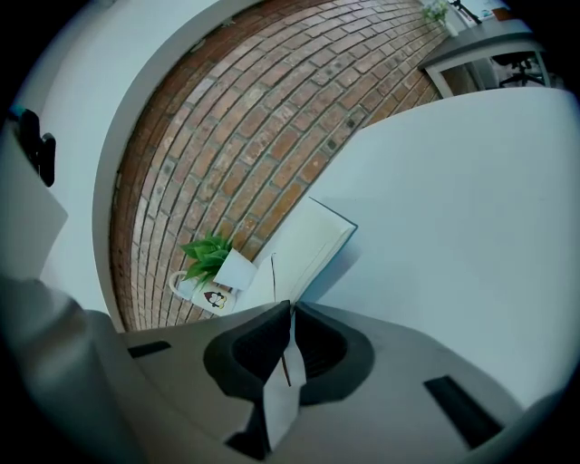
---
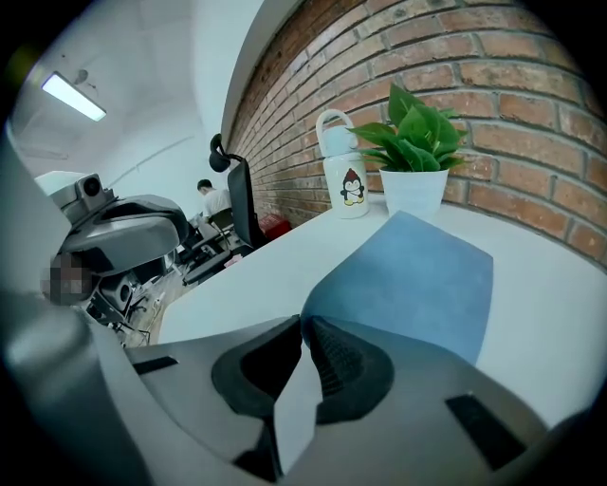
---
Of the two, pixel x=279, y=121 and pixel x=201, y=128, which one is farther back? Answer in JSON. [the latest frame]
{"result": "pixel x=201, y=128"}
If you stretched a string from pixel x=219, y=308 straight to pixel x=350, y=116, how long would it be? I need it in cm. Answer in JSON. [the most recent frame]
{"result_cm": 54.4}
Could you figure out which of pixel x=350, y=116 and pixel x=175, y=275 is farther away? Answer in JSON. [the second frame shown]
{"result": "pixel x=175, y=275"}
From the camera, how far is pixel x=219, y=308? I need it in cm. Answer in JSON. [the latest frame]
{"result_cm": 19.4}
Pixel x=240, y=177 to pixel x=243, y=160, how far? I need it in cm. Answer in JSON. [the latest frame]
{"result_cm": 10.1}
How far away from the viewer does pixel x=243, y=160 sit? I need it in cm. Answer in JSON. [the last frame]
{"result_cm": 60.8}
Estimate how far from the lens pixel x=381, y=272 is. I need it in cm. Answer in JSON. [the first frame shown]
{"result_cm": 10.4}
